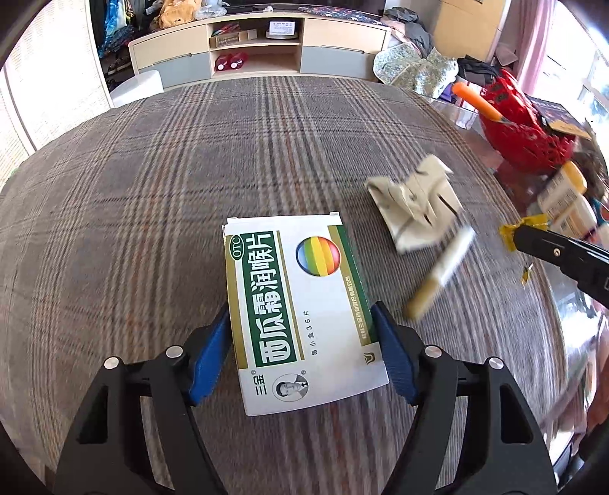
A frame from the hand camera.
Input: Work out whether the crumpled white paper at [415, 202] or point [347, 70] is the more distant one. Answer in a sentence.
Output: I'd go with point [347, 70].
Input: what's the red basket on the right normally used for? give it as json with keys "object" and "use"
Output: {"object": "red basket", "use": "holding and organizing small items"}
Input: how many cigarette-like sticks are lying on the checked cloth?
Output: just one
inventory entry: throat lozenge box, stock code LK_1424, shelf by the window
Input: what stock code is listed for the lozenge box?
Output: the stock code is LK_1424.
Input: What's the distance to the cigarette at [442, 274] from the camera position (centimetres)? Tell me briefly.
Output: Looks like 13.9 centimetres.
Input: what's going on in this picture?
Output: a black gripper with blue pads is around a white and green medicine box on a checked cloth, with a crumpled piece of paper and a cigarette-like stick nearby and a cabinet in the background.
